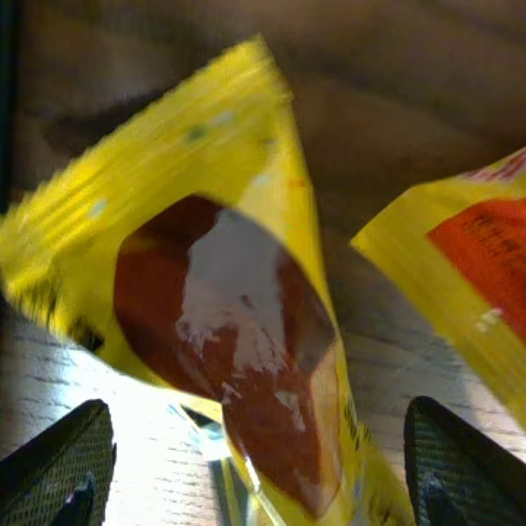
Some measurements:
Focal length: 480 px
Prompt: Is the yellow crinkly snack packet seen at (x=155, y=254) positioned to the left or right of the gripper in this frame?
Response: left

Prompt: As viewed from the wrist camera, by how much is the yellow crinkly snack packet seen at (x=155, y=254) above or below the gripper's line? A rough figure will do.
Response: up by 4 cm

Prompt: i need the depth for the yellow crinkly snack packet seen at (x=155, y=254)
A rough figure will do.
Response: about 7 cm

